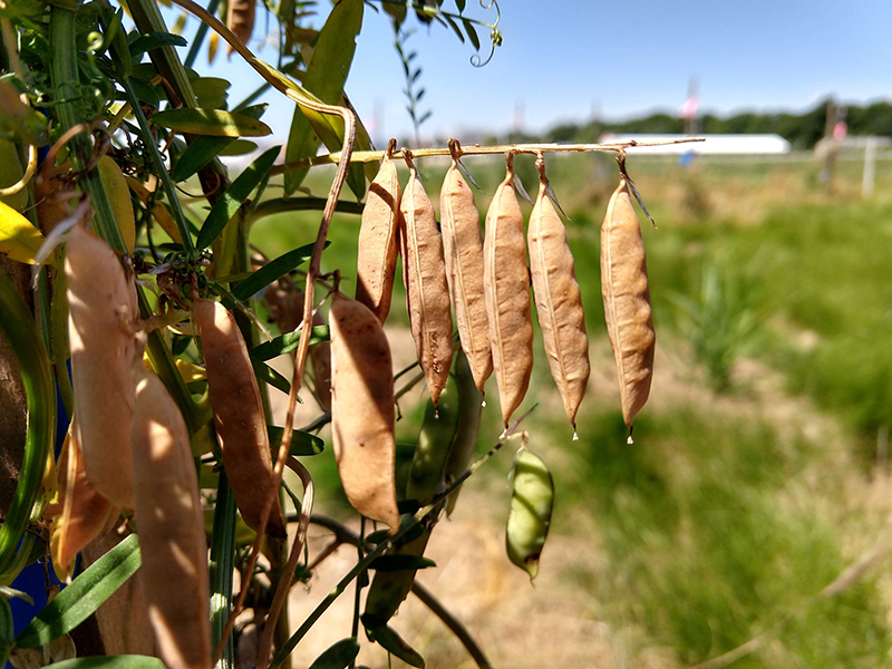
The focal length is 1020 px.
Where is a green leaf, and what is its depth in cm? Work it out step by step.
Position in the image: (84, 594)
Edges: (19, 647), (138, 546)
Apparent size = √((138 - 19)² + (647 - 546)²) = 156 px
Physical size ≈ 1.9 cm
Depth = focal length · physical size / apparent size = 1020 · 1.9 / 156 = 12.4 cm
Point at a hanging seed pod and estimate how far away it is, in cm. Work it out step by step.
Position in the image: (100, 361)
Edges: (80, 223), (116, 504)
Apparent size = √((116 - 80)² + (504 - 223)²) = 283 px
Physical size ≈ 2.9 cm
Depth = focal length · physical size / apparent size = 1020 · 2.9 / 283 = 10.5 cm
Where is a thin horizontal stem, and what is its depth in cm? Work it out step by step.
Position in the image: (477, 151)
Edges: (270, 171), (701, 141)
Apparent size = √((701 - 270)² + (171 - 141)²) = 432 px
Physical size ≈ 5.5 cm
Depth = focal length · physical size / apparent size = 1020 · 5.5 / 432 = 13.0 cm
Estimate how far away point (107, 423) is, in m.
0.105
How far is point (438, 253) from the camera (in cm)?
12.4
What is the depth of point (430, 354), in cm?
12.6
